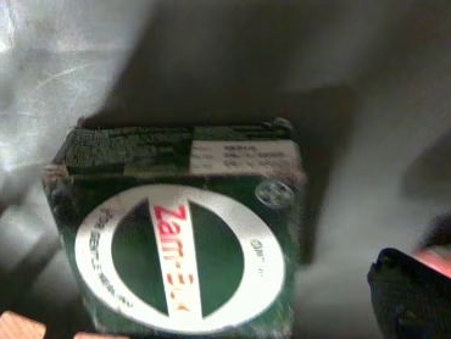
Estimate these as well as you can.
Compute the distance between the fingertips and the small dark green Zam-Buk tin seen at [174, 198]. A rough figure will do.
2cm.
